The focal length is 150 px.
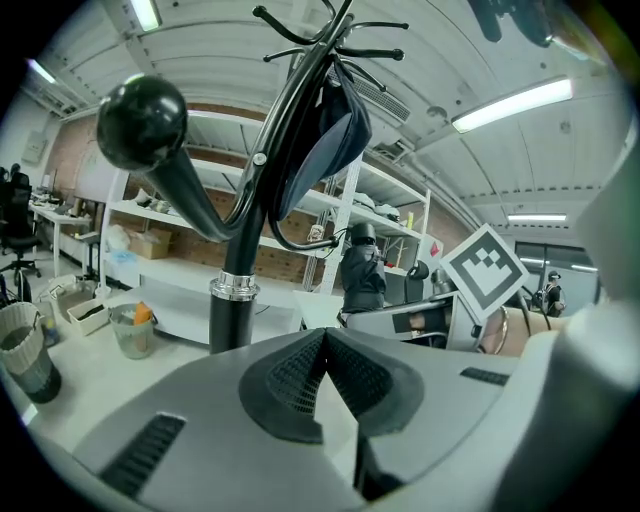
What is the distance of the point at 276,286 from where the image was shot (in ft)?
4.627

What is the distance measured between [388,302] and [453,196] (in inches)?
83.62

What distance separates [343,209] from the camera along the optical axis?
3.731 ft

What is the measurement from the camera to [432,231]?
2.414m

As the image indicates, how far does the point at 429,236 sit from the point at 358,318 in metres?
1.842

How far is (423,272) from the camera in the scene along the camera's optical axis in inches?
49.01

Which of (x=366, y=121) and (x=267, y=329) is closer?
(x=366, y=121)

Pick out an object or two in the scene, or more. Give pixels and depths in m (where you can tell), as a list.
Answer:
- ball-tipped hook (142, 123)
- umbrella (332, 150): 0.139 m

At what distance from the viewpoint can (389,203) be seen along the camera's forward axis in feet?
6.035

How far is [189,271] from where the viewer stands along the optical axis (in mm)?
1085

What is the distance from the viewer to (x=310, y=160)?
0.114 metres

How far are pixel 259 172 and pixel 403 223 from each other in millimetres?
1473

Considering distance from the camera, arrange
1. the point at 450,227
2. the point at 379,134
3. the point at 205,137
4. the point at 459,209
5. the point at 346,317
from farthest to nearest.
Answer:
the point at 450,227, the point at 459,209, the point at 379,134, the point at 205,137, the point at 346,317

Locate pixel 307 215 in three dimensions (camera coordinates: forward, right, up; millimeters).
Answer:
(1689, -169, 447)

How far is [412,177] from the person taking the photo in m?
1.941

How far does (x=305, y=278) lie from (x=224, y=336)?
61.21 inches

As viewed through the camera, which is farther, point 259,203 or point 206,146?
point 206,146

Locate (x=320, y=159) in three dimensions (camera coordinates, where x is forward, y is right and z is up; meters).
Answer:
(0.129, -0.002, 0.090)
